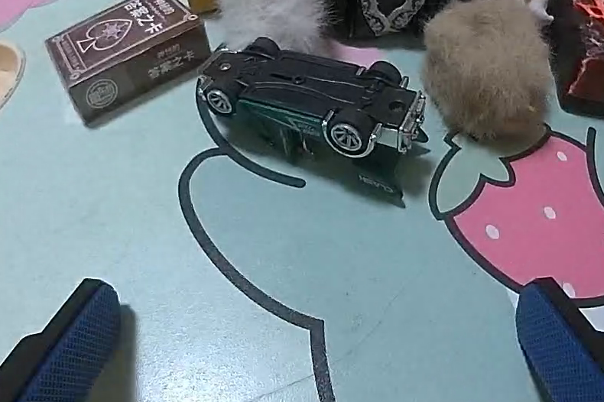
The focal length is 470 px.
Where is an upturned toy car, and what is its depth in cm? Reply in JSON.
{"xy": [311, 105], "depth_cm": 12.8}
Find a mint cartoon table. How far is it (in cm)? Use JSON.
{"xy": [242, 393], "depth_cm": 9.9}
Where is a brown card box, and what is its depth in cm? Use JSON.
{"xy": [125, 59], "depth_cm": 15.3}
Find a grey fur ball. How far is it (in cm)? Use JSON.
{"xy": [488, 68], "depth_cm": 13.6}
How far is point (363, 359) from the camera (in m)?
0.105
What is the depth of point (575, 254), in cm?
12.3
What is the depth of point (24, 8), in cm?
21.9
